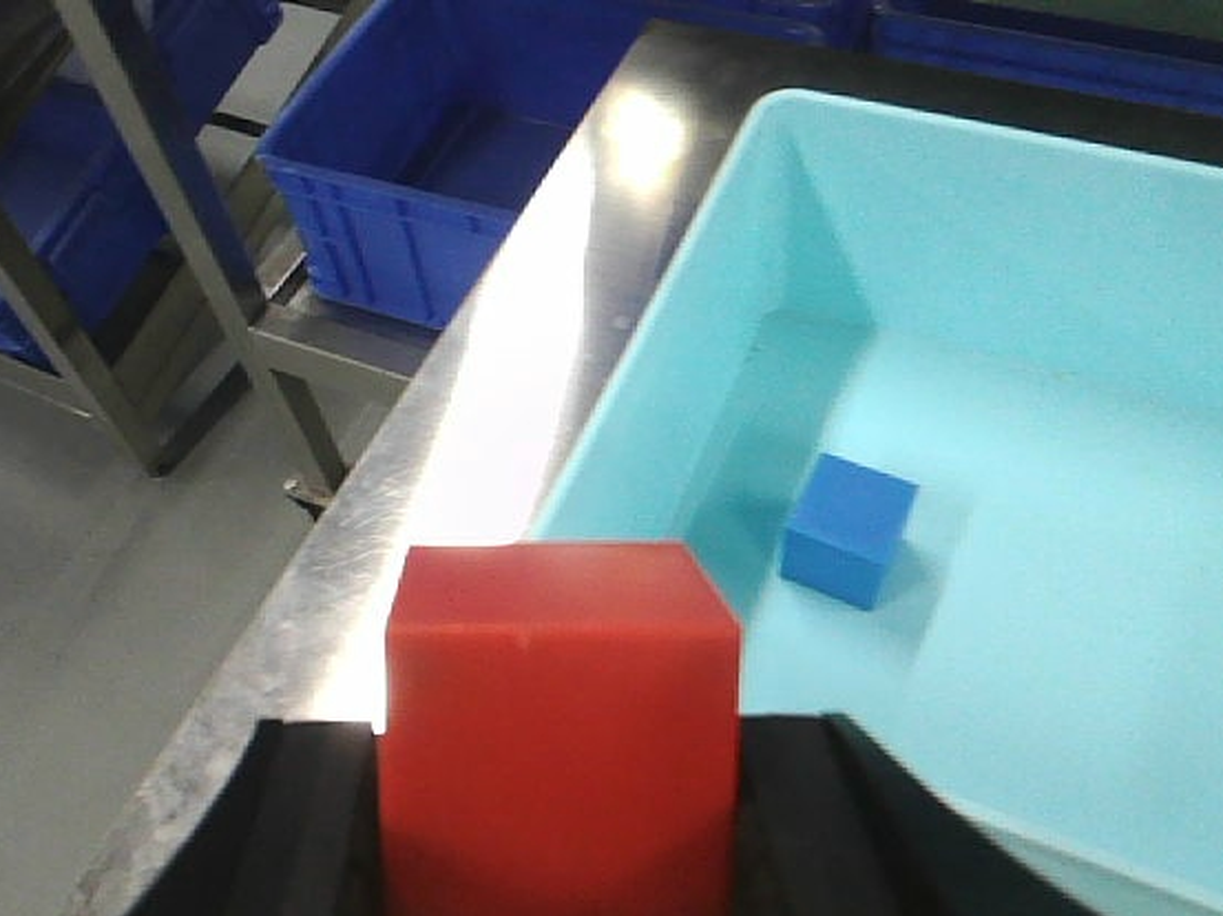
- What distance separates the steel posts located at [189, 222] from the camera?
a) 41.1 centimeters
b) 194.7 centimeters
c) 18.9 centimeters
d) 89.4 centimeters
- d
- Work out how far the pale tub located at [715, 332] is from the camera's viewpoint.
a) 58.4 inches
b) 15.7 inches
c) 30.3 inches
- b
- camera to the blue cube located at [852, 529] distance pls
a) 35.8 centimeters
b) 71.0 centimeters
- a
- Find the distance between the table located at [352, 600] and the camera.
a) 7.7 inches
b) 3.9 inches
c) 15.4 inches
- c
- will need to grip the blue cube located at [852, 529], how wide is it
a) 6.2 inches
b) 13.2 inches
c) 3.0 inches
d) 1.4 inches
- d
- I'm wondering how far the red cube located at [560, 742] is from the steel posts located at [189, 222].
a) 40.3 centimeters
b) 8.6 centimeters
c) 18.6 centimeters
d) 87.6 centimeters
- d
